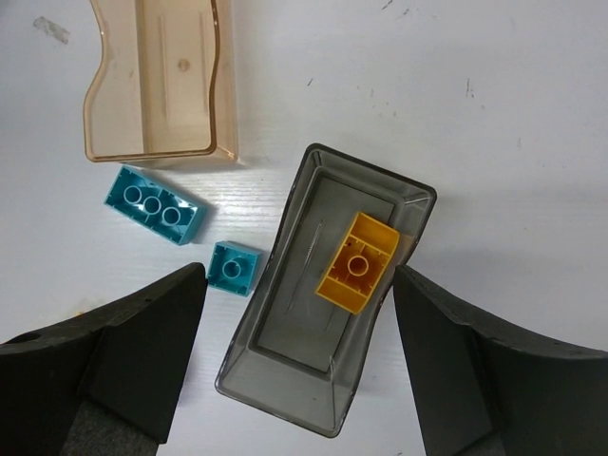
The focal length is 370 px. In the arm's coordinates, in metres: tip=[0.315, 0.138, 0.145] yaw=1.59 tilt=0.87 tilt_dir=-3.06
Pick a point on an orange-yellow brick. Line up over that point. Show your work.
Orange-yellow brick: pixel (359, 263)
Where the gripper would land: (319, 250)
Offset right in the image ≈ 0.029 m
Offset up in the image ≈ -0.006 m
Image right, in the arm's axes = (cos(yaw), sin(yaw)) = (cos(1.59), sin(1.59)) = (-0.019, 1.000)
Image up, in the arm's axes = (-sin(yaw), cos(yaw)) = (-1.000, -0.019)
Move = offset right * image right + offset up * image up = 0.029 * (-0.019, 1.000) + (-0.006) * (-1.000, -0.019) = (0.005, 0.029) m
Goal = tip + move = (0.315, 0.138) + (0.005, 0.029) = (0.320, 0.167) m
Length of the move = sqrt(0.005^2 + 0.029^2) = 0.029 m
Lined up before moving (within 0.02 m)? 0.029 >= 0.02, so no
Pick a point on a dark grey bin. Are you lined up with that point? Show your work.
Dark grey bin: pixel (285, 380)
Where the gripper would land: (319, 250)
Offset right in the image ≈ -0.022 m
Offset up in the image ≈ -0.090 m
Image right, in the arm's axes = (cos(yaw), sin(yaw)) = (cos(1.59), sin(1.59)) = (-0.019, 1.000)
Image up, in the arm's axes = (-sin(yaw), cos(yaw)) = (-1.000, -0.019)
Move = offset right * image right + offset up * image up = -0.022 * (-0.019, 1.000) + (-0.090) * (-1.000, -0.019) = (0.090, -0.020) m
Goal = tip + move = (0.315, 0.138) + (0.090, -0.020) = (0.405, 0.118) m
Length of the move = sqrt(0.090^2 + (-0.020)^2) = 0.092 m
Lined up (within 0.02 m)? 0.092 >= 0.02, so no
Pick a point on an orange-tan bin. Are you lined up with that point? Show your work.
Orange-tan bin: pixel (161, 85)
Where the gripper would land: (319, 250)
Offset right in the image ≈ -0.120 m
Offset up in the image ≈ 0.124 m
Image right, in the arm's axes = (cos(yaw), sin(yaw)) = (cos(1.59), sin(1.59)) = (-0.019, 1.000)
Image up, in the arm's axes = (-sin(yaw), cos(yaw)) = (-1.000, -0.019)
Move = offset right * image right + offset up * image up = -0.120 * (-0.019, 1.000) + 0.124 * (-1.000, -0.019) = (-0.122, -0.122) m
Goal = tip + move = (0.315, 0.138) + (-0.122, -0.122) = (0.193, 0.016) m
Length of the move = sqrt((-0.122)^2 + (-0.122)^2) = 0.173 m
Lined up (within 0.02 m)? 0.173 >= 0.02, so no
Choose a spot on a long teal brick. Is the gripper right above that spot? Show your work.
Long teal brick: pixel (154, 204)
Where the gripper would land: (319, 250)
Offset right in the image ≈ -0.118 m
Offset up in the image ≈ 0.033 m
Image right, in the arm's axes = (cos(yaw), sin(yaw)) = (cos(1.59), sin(1.59)) = (-0.019, 1.000)
Image up, in the arm's axes = (-sin(yaw), cos(yaw)) = (-1.000, -0.019)
Move = offset right * image right + offset up * image up = -0.118 * (-0.019, 1.000) + 0.033 * (-1.000, -0.019) = (-0.031, -0.119) m
Goal = tip + move = (0.315, 0.138) + (-0.031, -0.119) = (0.284, 0.019) m
Length of the move = sqrt((-0.031)^2 + (-0.119)^2) = 0.123 m
Lined up (within 0.02 m)? 0.123 >= 0.02, so no
